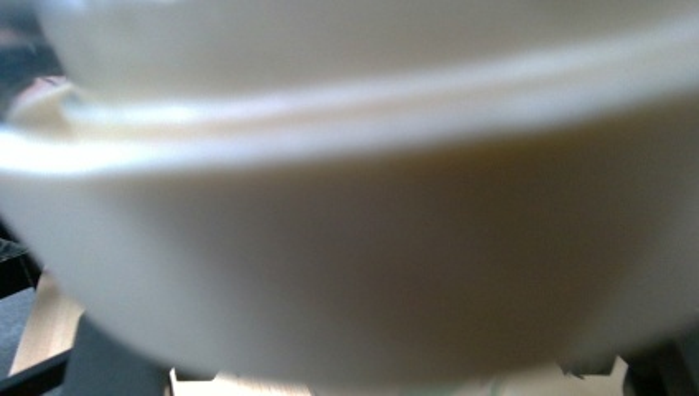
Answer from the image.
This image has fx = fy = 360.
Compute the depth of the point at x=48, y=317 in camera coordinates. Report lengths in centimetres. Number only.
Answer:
28
